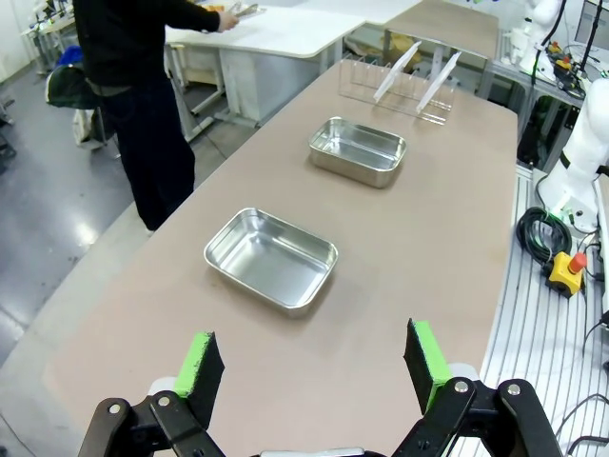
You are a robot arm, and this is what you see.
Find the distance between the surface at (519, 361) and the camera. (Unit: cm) 56.0 centimetres
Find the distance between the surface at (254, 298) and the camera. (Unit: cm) 52.0 centimetres
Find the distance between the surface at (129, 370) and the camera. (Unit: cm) 44.0 centimetres
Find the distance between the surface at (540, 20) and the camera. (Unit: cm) 121.3 centimetres
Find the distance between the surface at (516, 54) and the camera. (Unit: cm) 160.5 centimetres
